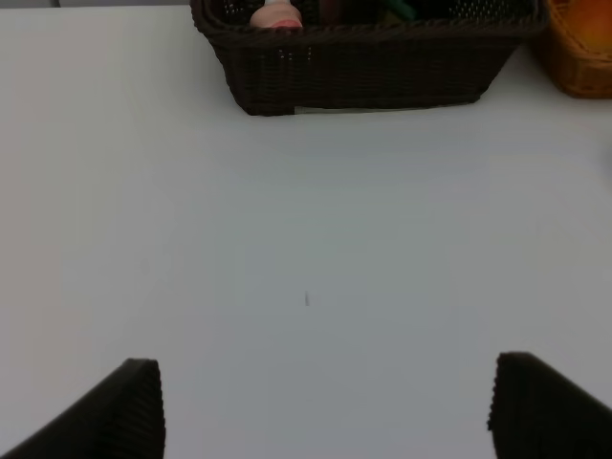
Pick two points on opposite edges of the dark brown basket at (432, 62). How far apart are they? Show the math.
True span ≈ 25.3 cm
Edges: (218, 57), (507, 57)
Span in pixels = 507 - 218 = 289 px
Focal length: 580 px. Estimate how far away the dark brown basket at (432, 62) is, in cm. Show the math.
Distance = focal length · true span / span in pixels = 580 · 25.3 / 289 = 50.8 cm
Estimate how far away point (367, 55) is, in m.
0.495
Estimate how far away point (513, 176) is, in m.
0.538
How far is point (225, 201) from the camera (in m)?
0.496
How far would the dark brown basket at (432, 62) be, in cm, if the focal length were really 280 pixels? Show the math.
Distance = focal length · true span / span in pixels = 280 · 25.3 / 289 = 24.5 cm
